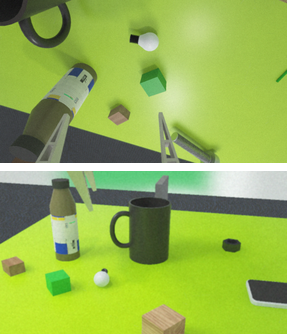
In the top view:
is the bulb seen at <146, 41> nearer to camera compared to the block seen at <153, 82>
[A] Yes [B] No
Answer:
A
Can you tell how far the spot at pixel <101, 85> is from the camera?
[A] 29.4 centimetres [B] 47.6 centimetres [C] 11.3 centimetres [D] 18.2 centimetres
Answer:
A
From where this photo was taken, how far away is the bottle seen at <53, 110>?
[A] 10.2 centimetres [B] 19.1 centimetres [C] 35.7 centimetres [D] 5.5 centimetres
Answer:
B
What's farther from the viewpoint: the spot at pixel <16, 51> or the bolt seen at <194, 149>?
[A] the spot at pixel <16, 51> [B] the bolt seen at <194, 149>
Answer:
B
distance camera the spot at pixel <273, 40>
[A] 10.2 centimetres [B] 20.8 centimetres
Answer:
B
Depth reading at the spot at pixel <277, 50>?
[A] 10.0 centimetres [B] 21.5 centimetres [C] 6.8 centimetres [D] 14.7 centimetres
Answer:
B
How far apart are the bulb seen at <146, 41> and the block seen at <153, 82> in real space, point to point?
[A] 6.4 centimetres [B] 0.9 centimetres [C] 1.7 centimetres [D] 3.3 centimetres
Answer:
A
